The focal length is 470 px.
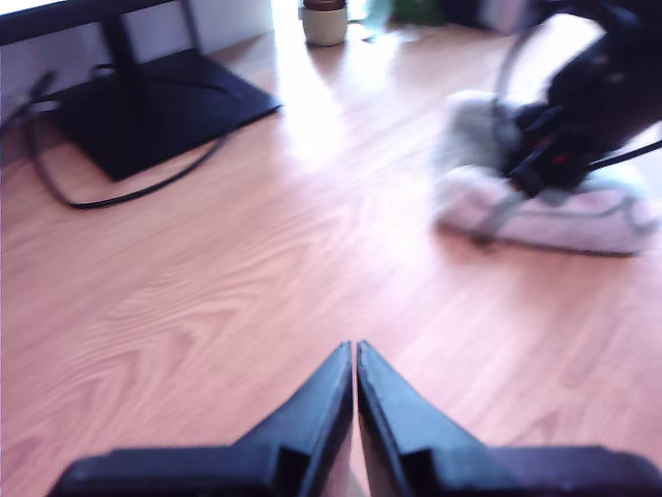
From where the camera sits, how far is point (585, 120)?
0.283 m

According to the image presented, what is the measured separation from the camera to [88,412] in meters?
0.243

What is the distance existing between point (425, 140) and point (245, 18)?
306 mm

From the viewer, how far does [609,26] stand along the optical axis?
25.1cm

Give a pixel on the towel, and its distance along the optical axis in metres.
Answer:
[559,217], 0.312 metres

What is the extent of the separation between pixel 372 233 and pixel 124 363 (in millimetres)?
181

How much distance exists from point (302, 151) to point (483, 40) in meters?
0.323

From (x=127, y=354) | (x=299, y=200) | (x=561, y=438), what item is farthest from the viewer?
(x=299, y=200)

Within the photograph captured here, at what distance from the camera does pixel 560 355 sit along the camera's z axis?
26.7cm

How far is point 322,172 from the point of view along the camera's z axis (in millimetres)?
393

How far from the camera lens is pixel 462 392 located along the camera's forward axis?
250 mm

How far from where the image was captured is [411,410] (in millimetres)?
91

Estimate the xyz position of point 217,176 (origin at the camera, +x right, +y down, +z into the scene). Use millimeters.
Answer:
(-100, -64, 388)

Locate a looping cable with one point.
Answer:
[116,199]

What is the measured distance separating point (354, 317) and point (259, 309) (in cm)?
5.9

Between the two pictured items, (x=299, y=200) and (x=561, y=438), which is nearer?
(x=561, y=438)

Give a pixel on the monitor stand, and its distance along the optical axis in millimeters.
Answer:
(146,104), 454 millimeters

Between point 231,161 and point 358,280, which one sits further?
point 231,161

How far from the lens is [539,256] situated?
0.323 m

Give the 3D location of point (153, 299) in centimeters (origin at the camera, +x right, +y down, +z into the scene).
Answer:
(-11.6, 2.9, 29.6)
